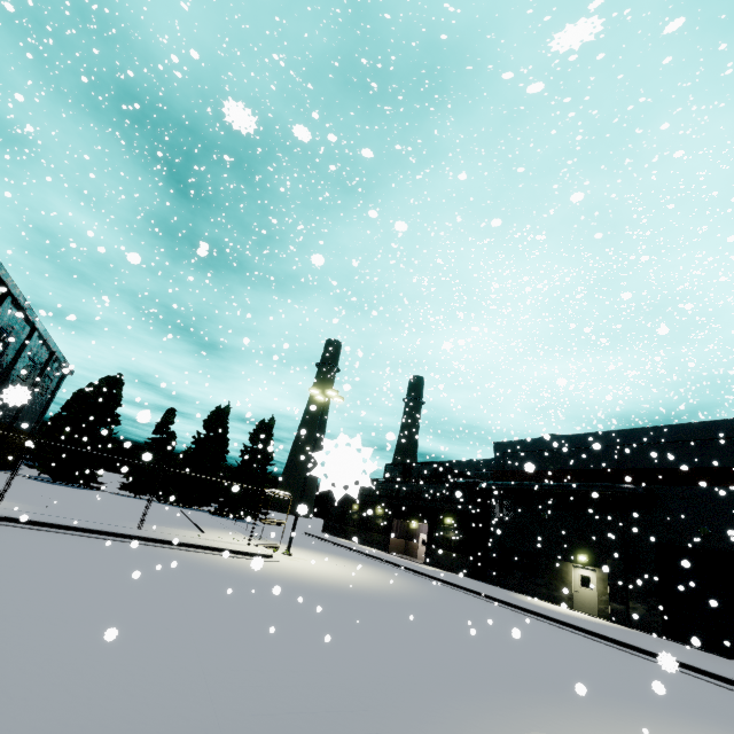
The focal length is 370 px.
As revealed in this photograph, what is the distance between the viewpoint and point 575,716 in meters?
7.13

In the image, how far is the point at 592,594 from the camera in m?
22.1

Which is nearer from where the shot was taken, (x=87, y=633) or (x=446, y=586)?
(x=87, y=633)

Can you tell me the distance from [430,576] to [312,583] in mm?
12669

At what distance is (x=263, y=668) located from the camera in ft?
21.0

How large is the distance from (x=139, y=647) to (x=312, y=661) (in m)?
3.10

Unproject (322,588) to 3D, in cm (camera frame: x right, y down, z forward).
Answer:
(-171, 861, 1424)

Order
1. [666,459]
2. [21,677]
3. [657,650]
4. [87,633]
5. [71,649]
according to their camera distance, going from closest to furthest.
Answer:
[21,677], [71,649], [87,633], [657,650], [666,459]

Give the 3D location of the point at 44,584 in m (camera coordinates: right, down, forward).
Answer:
(-7.31, 4.92, 8.31)

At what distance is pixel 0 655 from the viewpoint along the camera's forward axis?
5105mm

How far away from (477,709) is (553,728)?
4.28ft

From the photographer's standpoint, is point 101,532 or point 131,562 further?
point 101,532

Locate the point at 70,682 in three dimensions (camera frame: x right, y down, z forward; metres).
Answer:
(-3.89, 4.14, 4.81)

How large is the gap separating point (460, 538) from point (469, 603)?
1452 cm

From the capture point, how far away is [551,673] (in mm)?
9508

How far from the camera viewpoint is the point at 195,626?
25.2 ft

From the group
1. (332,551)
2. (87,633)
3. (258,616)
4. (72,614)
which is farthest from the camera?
(332,551)

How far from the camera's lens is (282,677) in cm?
621

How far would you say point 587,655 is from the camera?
12.4 metres

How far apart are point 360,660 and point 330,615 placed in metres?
3.31

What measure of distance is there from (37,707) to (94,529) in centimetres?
1364

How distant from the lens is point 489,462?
2783 inches
